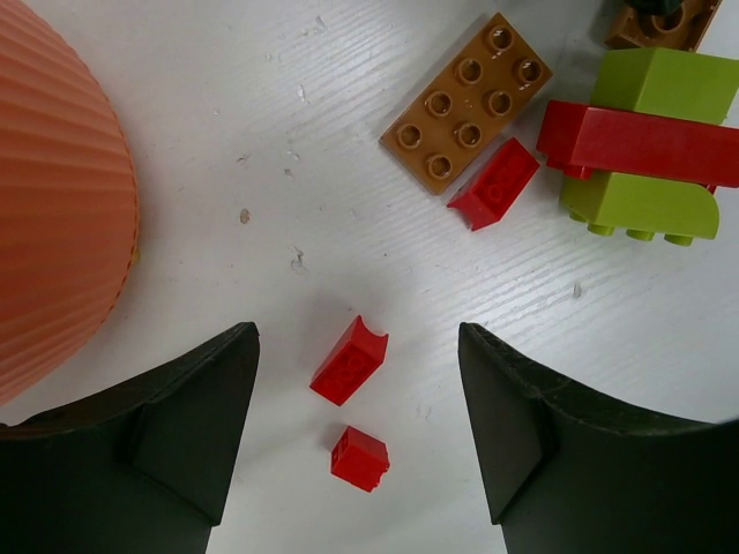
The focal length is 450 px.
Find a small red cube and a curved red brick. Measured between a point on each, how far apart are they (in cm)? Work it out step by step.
Small red cube: pixel (361, 457), depth ≈ 18.6 cm
Curved red brick: pixel (349, 361), depth ≈ 17.8 cm
Gap in the image plane ≈ 4.2 cm
Depth gap = 18.6 - 17.8 = 0.8 cm
Total distance = sqrt(gap in the image plane^2 + depth gap^2) = sqrt(4.2^2 + 0.8^2) = 4.3 cm
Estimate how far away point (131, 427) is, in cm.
7.3
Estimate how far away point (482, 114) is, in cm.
17.1
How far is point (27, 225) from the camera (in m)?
0.10
